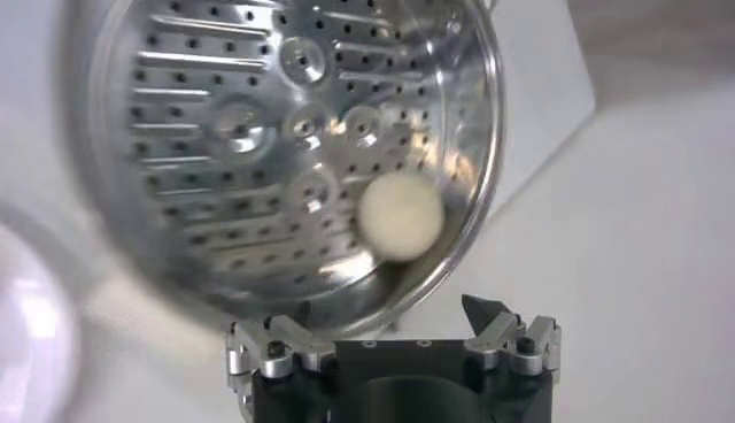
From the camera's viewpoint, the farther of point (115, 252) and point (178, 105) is point (178, 105).
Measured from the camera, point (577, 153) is 651 millimeters away.
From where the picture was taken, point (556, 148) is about 655 millimeters away.
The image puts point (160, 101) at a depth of 257 millimeters.
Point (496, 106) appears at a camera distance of 310 millimeters.
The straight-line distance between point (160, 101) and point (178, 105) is 11 millimeters.
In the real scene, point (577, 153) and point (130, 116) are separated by 652 millimeters, point to point.
